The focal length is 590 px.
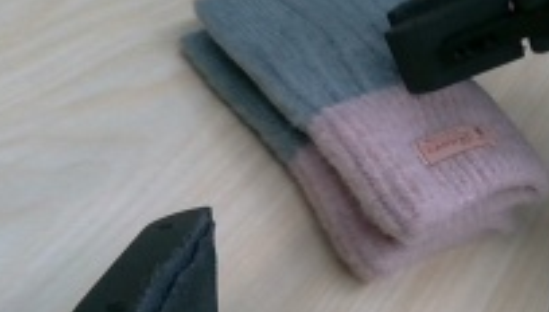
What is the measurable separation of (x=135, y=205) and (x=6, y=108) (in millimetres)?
50

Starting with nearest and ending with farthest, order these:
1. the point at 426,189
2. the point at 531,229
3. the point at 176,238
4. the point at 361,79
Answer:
the point at 176,238 < the point at 426,189 < the point at 361,79 < the point at 531,229

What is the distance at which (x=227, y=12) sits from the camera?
226 mm

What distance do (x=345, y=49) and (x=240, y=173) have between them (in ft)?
0.199

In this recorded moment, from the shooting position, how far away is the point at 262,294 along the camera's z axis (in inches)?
7.07

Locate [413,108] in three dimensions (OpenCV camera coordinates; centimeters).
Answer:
(4.8, -1.6, 20.0)

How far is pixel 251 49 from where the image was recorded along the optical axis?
0.215 m

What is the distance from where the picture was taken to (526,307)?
20.8cm

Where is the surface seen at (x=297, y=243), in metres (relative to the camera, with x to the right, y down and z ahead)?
(0.008, 0.029, 0.194)

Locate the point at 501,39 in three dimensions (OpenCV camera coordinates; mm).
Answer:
(70, -36, 177)

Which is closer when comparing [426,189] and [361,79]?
[426,189]

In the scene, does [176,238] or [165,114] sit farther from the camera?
[165,114]

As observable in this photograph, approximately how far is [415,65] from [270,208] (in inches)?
2.65

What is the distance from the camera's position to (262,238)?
0.191 meters

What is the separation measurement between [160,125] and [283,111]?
0.042 m

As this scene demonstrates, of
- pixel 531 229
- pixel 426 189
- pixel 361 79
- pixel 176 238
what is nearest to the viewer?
pixel 176 238

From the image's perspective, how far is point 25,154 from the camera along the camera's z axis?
0.184 meters

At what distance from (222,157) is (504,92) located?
15.5 cm

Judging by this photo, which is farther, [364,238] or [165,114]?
[165,114]

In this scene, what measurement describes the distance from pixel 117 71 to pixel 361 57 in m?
0.087

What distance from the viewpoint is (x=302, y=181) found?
199 mm

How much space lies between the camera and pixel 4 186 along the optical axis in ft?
0.577

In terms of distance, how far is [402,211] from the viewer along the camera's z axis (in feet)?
0.581
